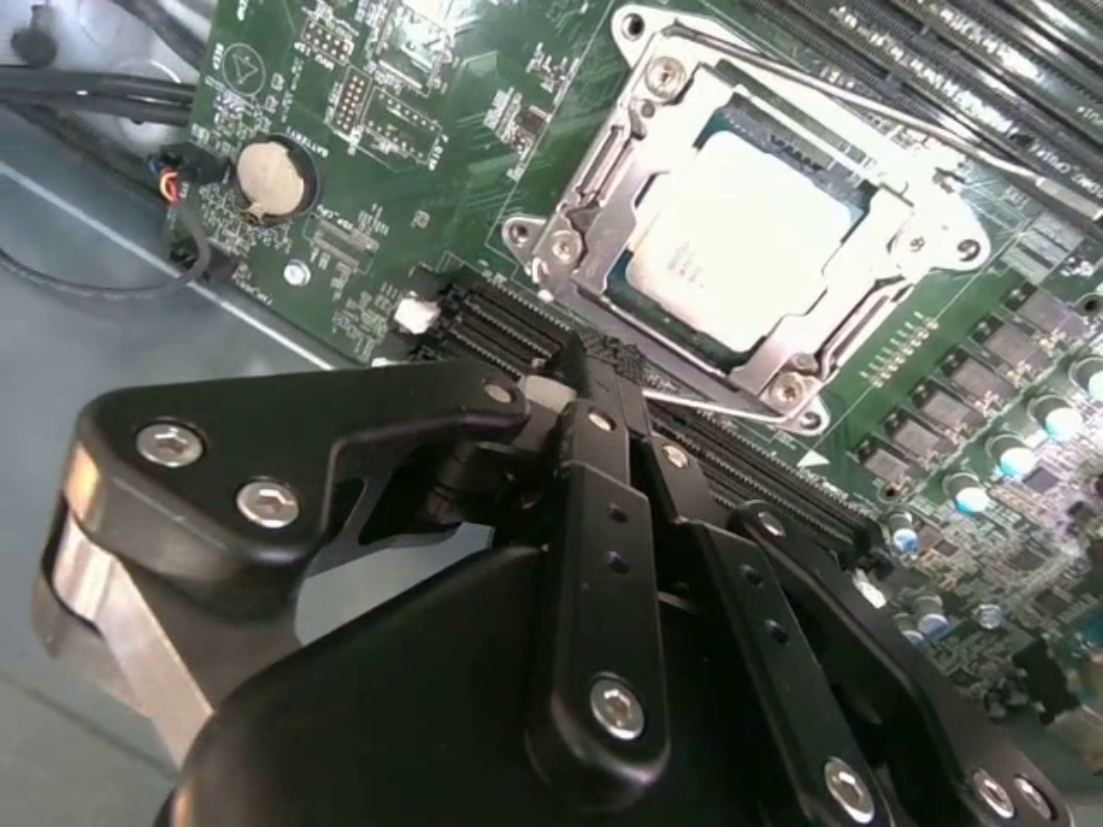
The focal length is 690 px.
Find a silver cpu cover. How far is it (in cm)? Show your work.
Location: (714, 228)
Edge pixels: (670, 373), (823, 95)
Size in pixels = √((823 − 670)² + (373 − 95)²) = 317 px
Real size ≈ 7.6 cm
Depth = focal length × real size / size in pixels = 690 × 7.6 / 317 = 16.5 cm
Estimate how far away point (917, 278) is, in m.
0.161
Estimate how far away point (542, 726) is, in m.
0.061
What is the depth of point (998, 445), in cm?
17.5
